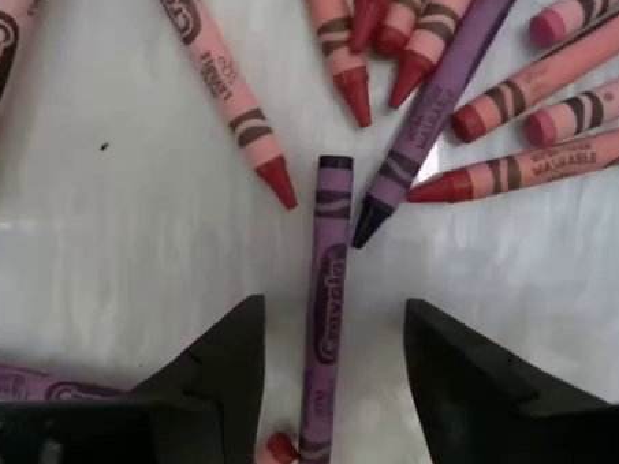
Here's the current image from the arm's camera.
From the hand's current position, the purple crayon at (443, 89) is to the right.
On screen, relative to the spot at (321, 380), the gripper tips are higher.
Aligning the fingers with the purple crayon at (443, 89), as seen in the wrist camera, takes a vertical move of 54 mm up.
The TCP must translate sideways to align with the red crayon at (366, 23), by 4 mm to the right.
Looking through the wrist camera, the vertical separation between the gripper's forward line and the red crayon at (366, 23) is 66 mm up.
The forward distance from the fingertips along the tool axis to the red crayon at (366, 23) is 6 mm.
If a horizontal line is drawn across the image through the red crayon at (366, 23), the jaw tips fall below it.
